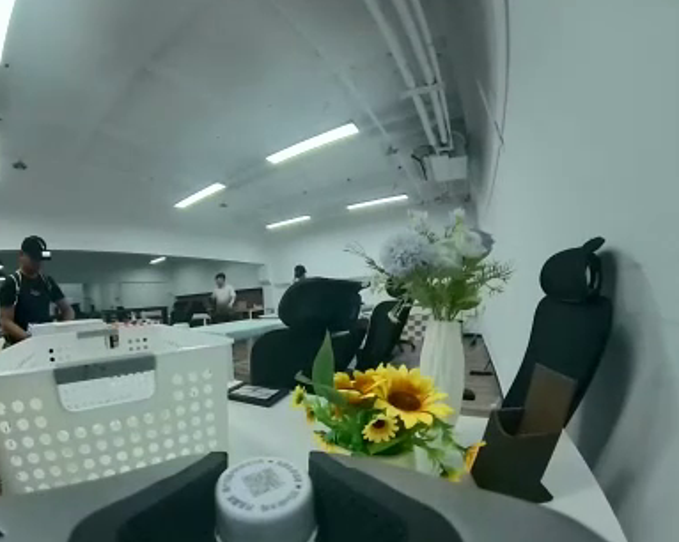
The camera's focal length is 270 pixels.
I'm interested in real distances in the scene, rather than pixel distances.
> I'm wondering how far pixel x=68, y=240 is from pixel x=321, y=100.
15.6 ft
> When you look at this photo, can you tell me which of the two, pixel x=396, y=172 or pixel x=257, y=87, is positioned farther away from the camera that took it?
pixel x=396, y=172
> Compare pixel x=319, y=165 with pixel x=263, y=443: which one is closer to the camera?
pixel x=263, y=443
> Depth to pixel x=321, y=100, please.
11.3 ft
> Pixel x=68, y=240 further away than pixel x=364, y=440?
yes
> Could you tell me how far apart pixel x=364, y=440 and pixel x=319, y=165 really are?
17.5 ft
